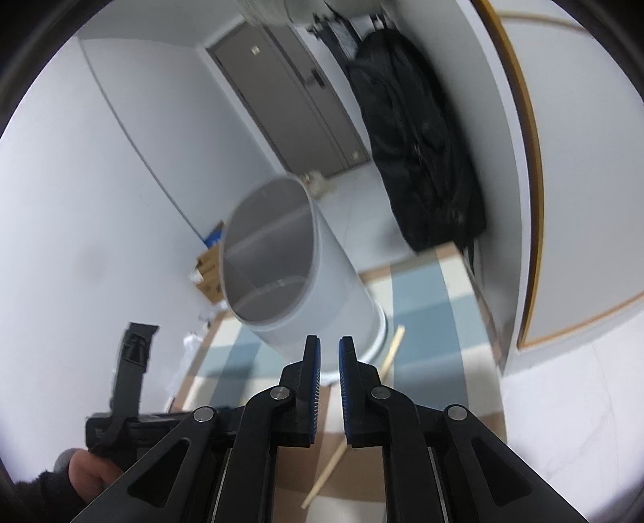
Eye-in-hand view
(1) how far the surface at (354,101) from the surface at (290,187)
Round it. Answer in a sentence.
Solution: The 3D distance between the surface at (354,101) and the surface at (290,187) comes to 219 cm.
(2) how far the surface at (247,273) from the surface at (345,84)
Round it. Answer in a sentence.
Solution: The 3D distance between the surface at (247,273) and the surface at (345,84) comes to 224 cm.
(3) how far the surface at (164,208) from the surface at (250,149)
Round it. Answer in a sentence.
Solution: The 3D distance between the surface at (164,208) and the surface at (250,149) comes to 122 cm.
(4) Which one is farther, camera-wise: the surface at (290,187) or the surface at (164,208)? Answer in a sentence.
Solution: Measured from the camera, the farther of the surface at (290,187) and the surface at (164,208) is the surface at (164,208).
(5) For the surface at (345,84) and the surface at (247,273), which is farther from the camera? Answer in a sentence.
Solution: Given the surface at (345,84) and the surface at (247,273), the farther one from the lens is the surface at (345,84).
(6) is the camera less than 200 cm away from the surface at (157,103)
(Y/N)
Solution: Y
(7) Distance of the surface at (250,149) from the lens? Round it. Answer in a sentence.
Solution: The range from the camera to the surface at (250,149) is 197 cm.
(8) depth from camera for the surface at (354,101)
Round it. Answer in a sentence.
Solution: The range from the camera to the surface at (354,101) is 178 cm.
